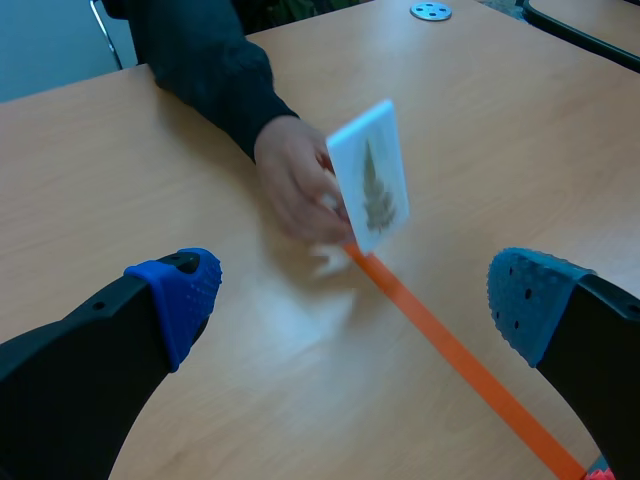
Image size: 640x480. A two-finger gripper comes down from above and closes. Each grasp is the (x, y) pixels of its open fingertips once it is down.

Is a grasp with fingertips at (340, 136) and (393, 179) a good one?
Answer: Yes

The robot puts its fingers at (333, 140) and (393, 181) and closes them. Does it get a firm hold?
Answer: Yes

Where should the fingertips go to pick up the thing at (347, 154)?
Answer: [[324, 186], [401, 141]]

